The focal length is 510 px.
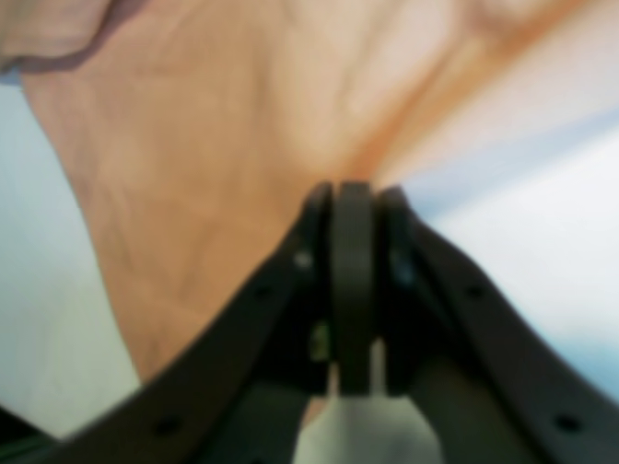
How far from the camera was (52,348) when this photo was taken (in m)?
0.193

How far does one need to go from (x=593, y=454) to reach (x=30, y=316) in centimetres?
20.0

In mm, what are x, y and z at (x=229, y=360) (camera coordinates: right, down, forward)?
(-11, 18, 71)

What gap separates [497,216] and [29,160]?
17.2 cm

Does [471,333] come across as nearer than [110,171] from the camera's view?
Yes

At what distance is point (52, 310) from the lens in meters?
0.193

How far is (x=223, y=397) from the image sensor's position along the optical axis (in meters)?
0.064

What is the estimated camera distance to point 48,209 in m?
0.194

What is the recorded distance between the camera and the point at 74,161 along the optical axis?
184 mm

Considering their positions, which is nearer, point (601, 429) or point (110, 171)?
point (601, 429)

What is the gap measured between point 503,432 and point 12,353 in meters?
0.200

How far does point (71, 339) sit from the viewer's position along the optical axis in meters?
0.188

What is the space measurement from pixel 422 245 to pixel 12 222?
0.570 feet

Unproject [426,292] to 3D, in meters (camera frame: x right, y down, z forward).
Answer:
(0.020, 0.011, 0.086)

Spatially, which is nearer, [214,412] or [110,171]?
[214,412]

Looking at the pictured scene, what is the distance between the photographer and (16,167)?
0.669ft

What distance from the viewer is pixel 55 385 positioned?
0.632 ft

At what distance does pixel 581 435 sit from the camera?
0.052 meters

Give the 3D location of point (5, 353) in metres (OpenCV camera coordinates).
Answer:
(-0.115, 0.047, 0.207)

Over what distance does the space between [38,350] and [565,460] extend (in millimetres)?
195
